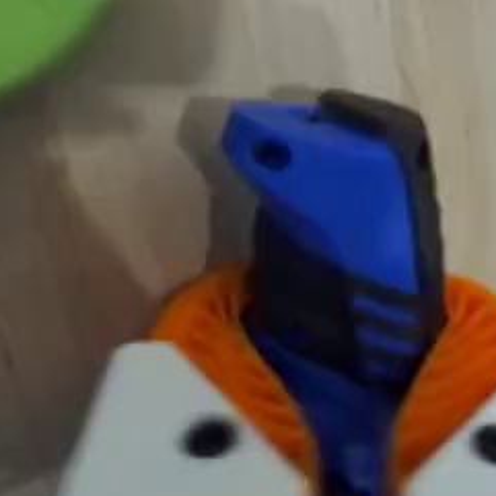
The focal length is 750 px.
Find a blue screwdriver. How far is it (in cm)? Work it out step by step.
Position in the image: (330, 268)
Opposite edges: (242, 314), (442, 288)
Size in the image = √((442 − 242)² + (314 − 288)²) = 202 px
Physical size ≈ 4.7 cm
Depth = focal length × physical size / size in the image = 750 × 4.7 / 202 = 17.5 cm
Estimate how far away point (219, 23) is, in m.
0.167
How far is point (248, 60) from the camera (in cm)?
17.4
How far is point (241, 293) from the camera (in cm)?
18.3
